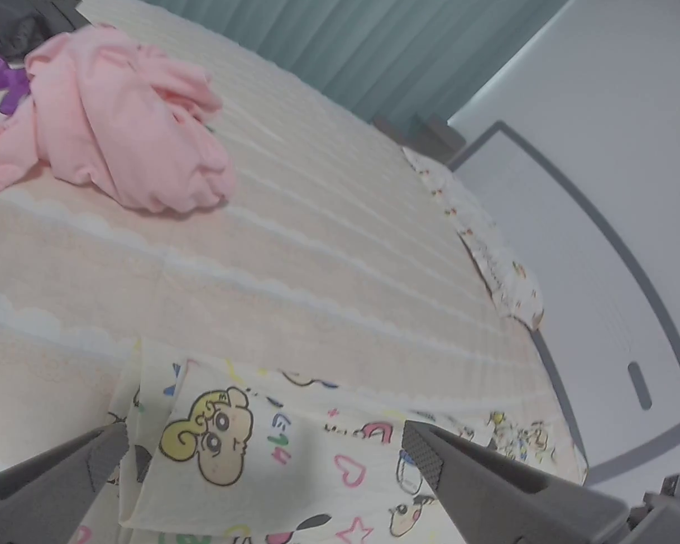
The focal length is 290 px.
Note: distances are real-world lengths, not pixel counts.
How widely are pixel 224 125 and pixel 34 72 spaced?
239 millimetres

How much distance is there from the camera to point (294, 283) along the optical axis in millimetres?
244

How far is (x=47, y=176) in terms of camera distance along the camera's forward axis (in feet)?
0.429

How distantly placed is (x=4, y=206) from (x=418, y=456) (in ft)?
0.831

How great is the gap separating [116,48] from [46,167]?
4.05 inches

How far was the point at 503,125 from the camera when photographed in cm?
133.0

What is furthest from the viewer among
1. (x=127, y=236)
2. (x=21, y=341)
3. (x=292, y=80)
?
(x=292, y=80)

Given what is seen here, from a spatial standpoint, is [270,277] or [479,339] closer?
[270,277]

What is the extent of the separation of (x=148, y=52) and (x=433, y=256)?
1.812ft

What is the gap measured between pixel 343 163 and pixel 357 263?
306mm

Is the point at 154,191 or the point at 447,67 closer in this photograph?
the point at 154,191

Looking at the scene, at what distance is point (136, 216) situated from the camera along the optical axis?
6.73 inches

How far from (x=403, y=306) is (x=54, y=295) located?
1.125ft

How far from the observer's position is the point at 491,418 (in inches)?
14.60

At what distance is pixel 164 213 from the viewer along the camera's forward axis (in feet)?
0.626

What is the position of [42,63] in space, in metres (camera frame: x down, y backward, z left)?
(-0.185, -0.126, 0.230)

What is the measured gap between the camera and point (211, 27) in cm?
94.0

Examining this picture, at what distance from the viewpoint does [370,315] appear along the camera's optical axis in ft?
0.974

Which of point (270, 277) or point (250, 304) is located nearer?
point (250, 304)

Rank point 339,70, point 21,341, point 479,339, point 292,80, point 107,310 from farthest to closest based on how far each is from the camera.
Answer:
point 339,70 → point 292,80 → point 479,339 → point 107,310 → point 21,341

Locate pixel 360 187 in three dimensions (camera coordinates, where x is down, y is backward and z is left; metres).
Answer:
(-0.155, -0.534, -0.042)

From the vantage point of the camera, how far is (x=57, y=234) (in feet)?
0.395

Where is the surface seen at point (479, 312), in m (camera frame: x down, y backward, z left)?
(0.080, -0.595, -0.294)
